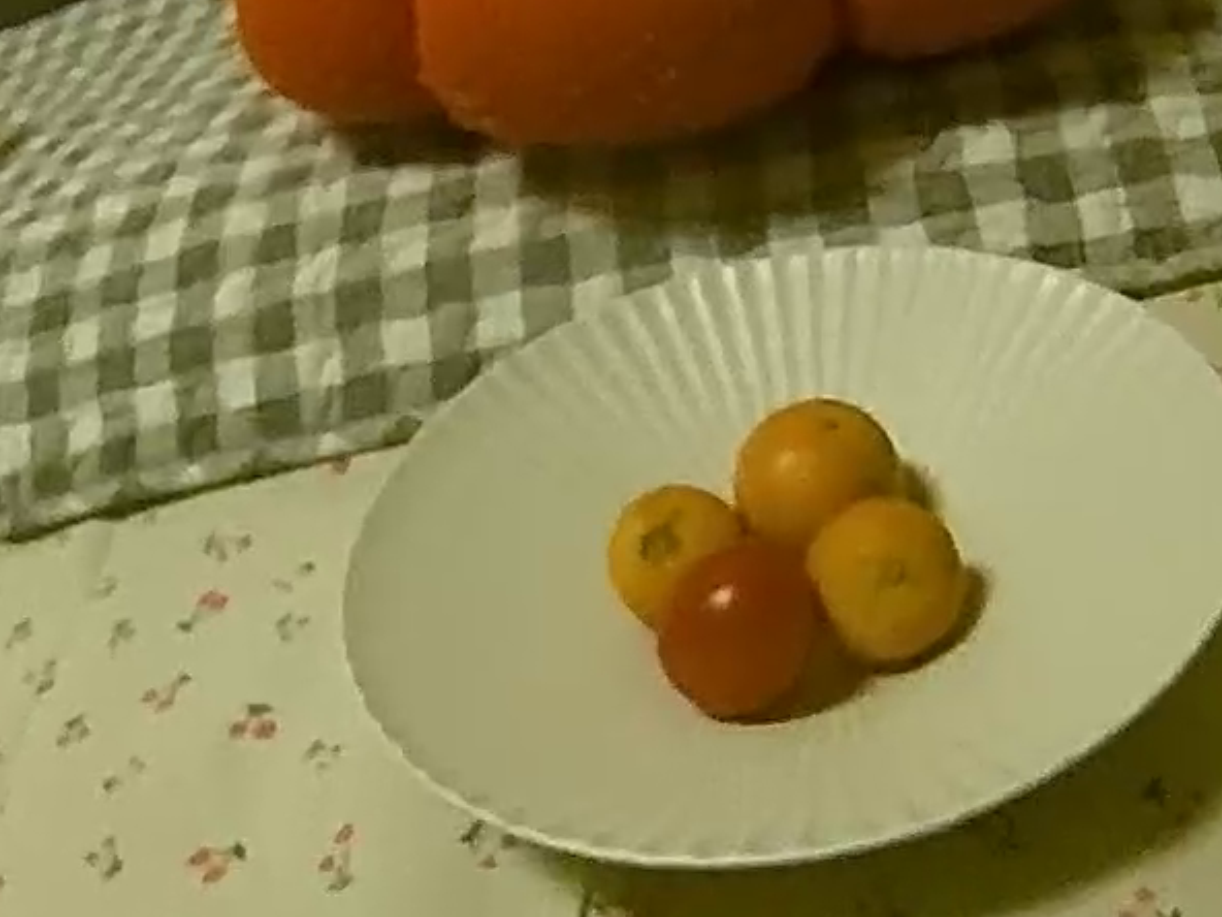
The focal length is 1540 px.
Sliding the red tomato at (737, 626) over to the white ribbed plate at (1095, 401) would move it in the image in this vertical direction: up.
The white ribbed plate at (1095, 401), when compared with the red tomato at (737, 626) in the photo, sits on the right.
